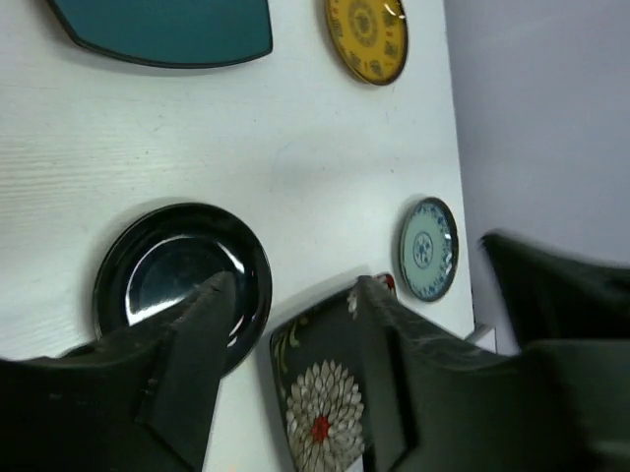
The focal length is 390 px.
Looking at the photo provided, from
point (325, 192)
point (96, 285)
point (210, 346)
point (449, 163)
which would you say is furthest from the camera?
point (449, 163)

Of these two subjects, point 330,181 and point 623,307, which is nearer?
point 623,307

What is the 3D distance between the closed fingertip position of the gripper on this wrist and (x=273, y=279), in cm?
23.5

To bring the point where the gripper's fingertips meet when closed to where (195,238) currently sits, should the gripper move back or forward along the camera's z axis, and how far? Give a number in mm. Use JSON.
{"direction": "forward", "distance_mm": 165}

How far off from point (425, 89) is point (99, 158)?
463mm

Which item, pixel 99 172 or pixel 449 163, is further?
pixel 449 163

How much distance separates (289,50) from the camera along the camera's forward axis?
392mm

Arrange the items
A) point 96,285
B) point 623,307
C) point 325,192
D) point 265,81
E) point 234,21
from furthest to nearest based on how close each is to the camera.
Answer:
1. point 325,192
2. point 265,81
3. point 234,21
4. point 96,285
5. point 623,307

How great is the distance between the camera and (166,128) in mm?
308

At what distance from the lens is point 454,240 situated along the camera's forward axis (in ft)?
1.989

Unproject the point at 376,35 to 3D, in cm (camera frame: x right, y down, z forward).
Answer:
(8.6, -25.4, 47.8)

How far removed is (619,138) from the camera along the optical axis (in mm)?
524

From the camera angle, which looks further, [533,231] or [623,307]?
[533,231]

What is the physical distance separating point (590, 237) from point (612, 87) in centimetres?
21.2

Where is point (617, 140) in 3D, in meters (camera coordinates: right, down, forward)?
(0.427, -0.137, 0.526)

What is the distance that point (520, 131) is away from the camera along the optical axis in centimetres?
60.8

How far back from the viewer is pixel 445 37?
1.971 feet

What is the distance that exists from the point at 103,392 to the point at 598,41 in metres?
0.689

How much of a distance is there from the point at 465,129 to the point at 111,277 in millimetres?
614

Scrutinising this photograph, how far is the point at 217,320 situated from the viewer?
0.385 feet

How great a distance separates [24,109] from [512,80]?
638mm

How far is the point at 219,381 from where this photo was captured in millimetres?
121

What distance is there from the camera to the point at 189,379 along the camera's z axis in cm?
9.2

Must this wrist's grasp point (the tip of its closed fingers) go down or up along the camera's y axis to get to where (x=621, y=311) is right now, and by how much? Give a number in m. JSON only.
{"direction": "down", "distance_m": 0.024}

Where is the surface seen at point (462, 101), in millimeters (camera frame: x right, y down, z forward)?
(266, -237, 660)

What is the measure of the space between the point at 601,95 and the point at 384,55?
0.313 m

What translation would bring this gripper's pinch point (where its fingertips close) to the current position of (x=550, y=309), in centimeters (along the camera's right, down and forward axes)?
(15.7, 2.7, 8.9)
